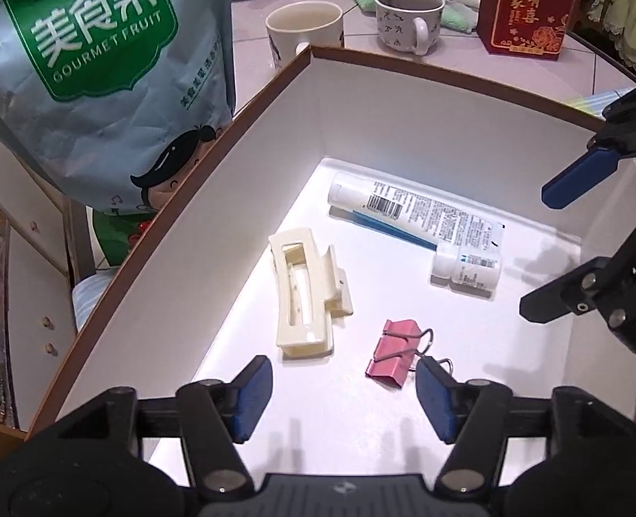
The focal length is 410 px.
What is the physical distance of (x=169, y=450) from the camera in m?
0.24

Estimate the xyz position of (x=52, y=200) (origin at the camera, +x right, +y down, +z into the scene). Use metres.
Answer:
(-0.938, -0.204, 1.201)

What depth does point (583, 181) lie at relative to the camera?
7.64 inches

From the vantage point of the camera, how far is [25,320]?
769 millimetres

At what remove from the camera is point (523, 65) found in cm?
43.9

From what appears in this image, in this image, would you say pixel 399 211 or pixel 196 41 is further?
pixel 399 211

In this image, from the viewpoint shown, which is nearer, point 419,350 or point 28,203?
point 419,350

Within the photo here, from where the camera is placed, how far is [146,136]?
0.744ft

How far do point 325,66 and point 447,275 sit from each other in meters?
0.17

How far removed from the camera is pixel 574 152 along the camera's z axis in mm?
233

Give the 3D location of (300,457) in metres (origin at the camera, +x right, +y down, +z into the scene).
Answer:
(-0.012, 0.124, 0.233)

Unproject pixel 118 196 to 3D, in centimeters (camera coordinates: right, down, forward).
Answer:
(-13.2, -4.1, 24.2)

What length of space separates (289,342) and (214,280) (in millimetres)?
64

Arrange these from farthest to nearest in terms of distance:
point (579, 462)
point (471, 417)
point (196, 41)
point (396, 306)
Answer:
point (396, 306) > point (196, 41) > point (471, 417) > point (579, 462)

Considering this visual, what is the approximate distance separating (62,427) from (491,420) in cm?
9.6

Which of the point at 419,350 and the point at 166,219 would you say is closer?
the point at 166,219

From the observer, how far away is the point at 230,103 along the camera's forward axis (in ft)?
0.91

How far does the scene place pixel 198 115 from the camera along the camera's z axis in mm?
246

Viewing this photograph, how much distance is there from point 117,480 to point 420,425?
21.7 centimetres

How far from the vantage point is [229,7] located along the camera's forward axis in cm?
23.0

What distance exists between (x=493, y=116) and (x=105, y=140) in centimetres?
25.1

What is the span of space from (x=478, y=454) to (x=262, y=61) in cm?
51.9

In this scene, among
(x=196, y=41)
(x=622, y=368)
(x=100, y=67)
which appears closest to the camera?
(x=622, y=368)
